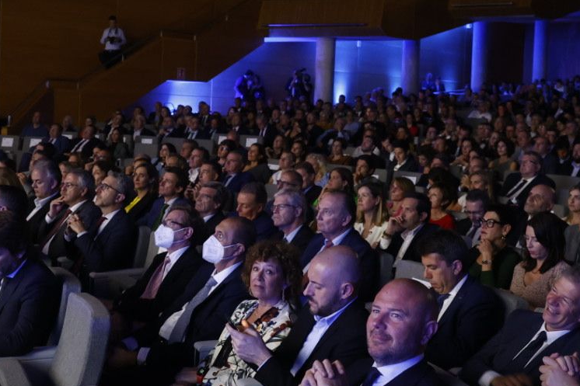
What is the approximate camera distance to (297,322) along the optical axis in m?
2.56

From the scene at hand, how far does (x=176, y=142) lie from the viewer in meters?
9.18

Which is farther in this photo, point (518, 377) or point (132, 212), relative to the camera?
point (132, 212)

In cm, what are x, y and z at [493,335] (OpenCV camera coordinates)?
(64, 45, 283)

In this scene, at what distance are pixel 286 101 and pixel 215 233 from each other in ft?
34.2

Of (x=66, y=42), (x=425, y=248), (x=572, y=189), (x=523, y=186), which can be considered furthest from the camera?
(x=66, y=42)

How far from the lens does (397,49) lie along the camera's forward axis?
684 inches

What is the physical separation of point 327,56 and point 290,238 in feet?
37.5

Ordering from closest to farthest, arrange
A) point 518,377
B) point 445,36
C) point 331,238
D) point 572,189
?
point 518,377 → point 331,238 → point 572,189 → point 445,36

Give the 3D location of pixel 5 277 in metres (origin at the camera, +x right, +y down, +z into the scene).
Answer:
(-0.94, 0.28, 2.99)

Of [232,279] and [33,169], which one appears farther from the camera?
[33,169]

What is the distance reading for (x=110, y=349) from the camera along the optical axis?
10.0 ft

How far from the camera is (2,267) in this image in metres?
2.96

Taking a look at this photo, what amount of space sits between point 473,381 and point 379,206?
2.11 m

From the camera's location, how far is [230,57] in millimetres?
14277

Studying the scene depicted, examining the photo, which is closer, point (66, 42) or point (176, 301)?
point (176, 301)

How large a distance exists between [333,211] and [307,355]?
1.17 m

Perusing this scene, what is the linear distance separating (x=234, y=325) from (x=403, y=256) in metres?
1.28

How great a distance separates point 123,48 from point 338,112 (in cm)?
369

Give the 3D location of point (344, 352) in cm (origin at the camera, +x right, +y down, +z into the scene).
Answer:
(14, 40, 230)

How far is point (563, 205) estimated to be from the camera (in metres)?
5.59

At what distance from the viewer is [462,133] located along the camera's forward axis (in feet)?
28.6

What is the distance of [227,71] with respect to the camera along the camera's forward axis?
1487cm
